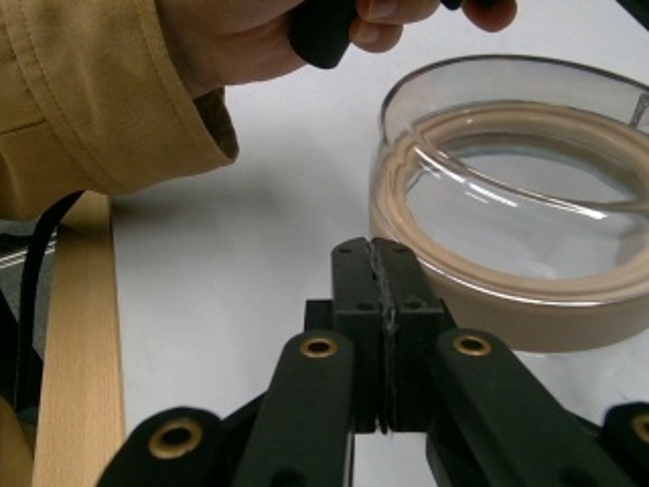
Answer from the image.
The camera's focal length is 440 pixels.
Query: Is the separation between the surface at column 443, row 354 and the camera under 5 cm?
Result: Nope.
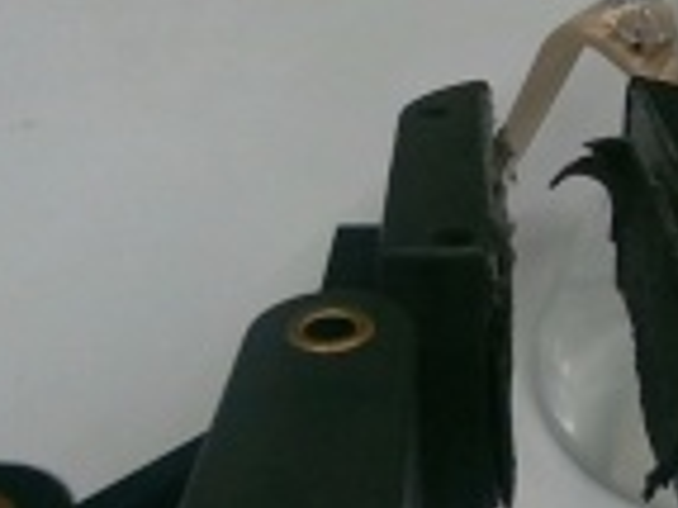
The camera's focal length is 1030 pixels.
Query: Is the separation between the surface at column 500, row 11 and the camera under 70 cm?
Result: Yep.
